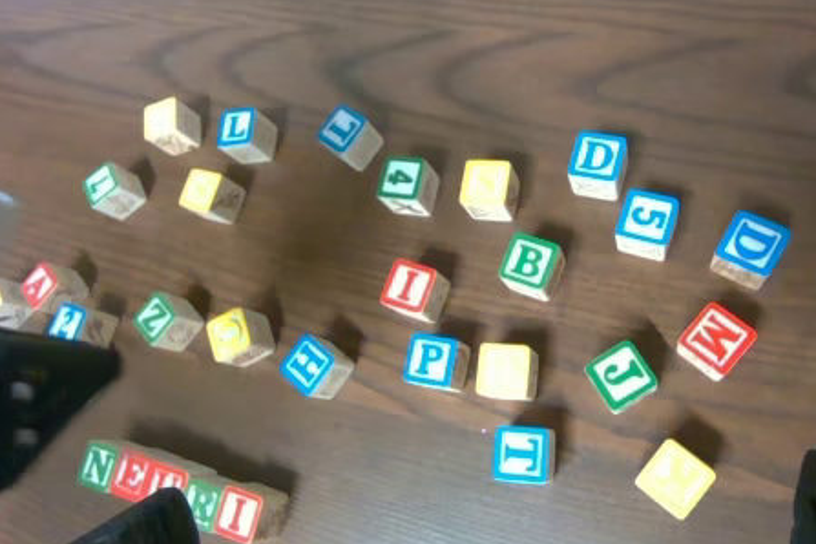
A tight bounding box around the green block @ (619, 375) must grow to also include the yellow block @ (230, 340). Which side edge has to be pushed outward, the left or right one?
left

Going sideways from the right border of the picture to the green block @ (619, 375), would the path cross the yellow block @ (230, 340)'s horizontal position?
no

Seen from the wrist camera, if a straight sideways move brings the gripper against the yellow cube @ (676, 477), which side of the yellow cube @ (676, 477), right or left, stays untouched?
right

